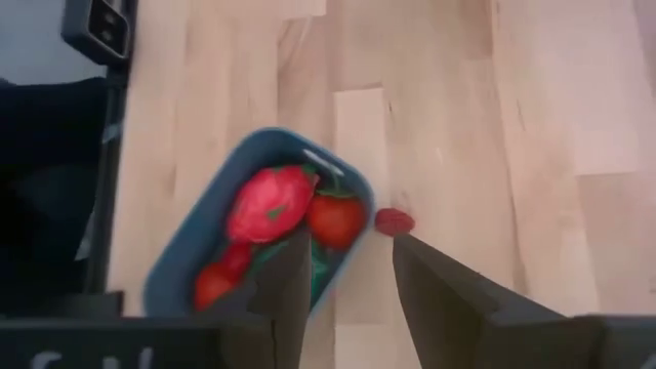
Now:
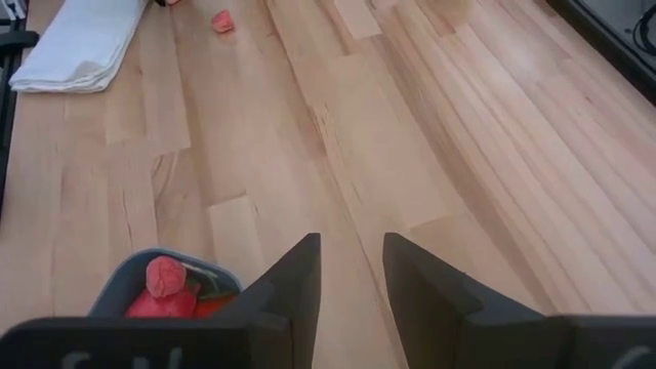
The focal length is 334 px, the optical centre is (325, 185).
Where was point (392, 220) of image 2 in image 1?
[557, 160]
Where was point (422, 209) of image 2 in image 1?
[606, 155]
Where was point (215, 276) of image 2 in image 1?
[341, 174]
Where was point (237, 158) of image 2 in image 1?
[377, 39]
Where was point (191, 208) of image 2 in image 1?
[316, 90]
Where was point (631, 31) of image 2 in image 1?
out of view
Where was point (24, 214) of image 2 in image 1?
[152, 62]
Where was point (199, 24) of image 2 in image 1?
out of view
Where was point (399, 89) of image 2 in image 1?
out of view
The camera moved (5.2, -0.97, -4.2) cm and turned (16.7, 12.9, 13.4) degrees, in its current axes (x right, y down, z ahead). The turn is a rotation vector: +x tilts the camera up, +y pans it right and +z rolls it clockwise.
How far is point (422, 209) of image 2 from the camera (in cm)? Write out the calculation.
In image 1: (606, 155)
Lens distortion: small
Without the rotation = (606, 155) rotated by (-16.7, -12.9, -13.4) degrees = (494, 202)
Shift in x = 494 - 422 = 72 px
Pixels from centre = 494 - 325 = 169 px
Depth = (focal length × move right - pixels from centre × move ahead) / shift = (334 × 5.2 - 169 × (-4.2)) / 72 = (1736.8 - (-709.8)) / 72 = 2446.6 / 72 = 34.0 cm
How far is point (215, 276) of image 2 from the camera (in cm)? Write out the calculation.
In image 1: (341, 174)
Lens distortion: small
Without the rotation = (341, 174) rotated by (-16.7, -12.9, -13.4) degrees = (273, 279)
Shift in x = 273 - 215 = 58 px
Pixels from centre = 273 - 325 = -52 px
Depth = (focal length × move right - pixels from centre × move ahead) / shift = (334 × 5.2 - (-52) × (-4.2)) / 58 = (1736.8 - 218.4) / 58 = 1518.4 / 58 = 26.2 cm
